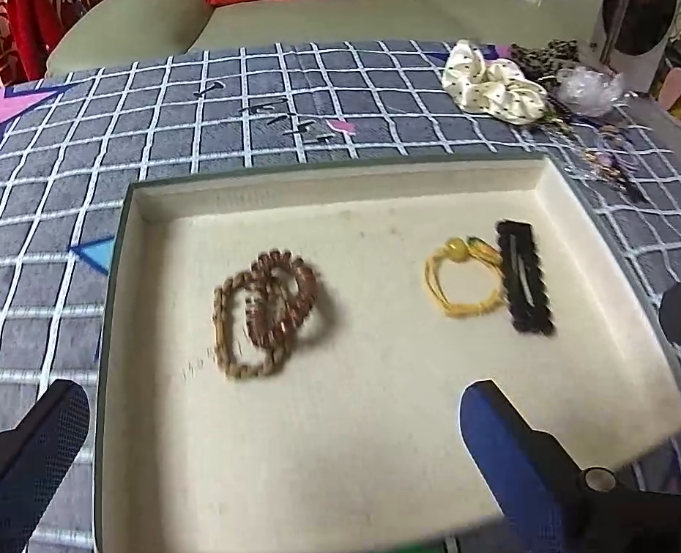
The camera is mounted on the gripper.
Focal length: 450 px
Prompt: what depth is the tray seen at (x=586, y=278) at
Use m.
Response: It's roughly 0.271 meters from the lens.

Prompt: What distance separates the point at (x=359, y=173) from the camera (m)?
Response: About 0.277 meters from the camera.

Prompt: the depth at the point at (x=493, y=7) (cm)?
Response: 79.0 centimeters.

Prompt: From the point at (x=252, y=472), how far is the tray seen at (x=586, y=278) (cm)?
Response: I get 23.6 centimeters.

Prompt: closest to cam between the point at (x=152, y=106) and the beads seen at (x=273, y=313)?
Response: The beads seen at (x=273, y=313) sits closer.

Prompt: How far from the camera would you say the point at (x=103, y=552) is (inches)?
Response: Looks like 5.1 inches.

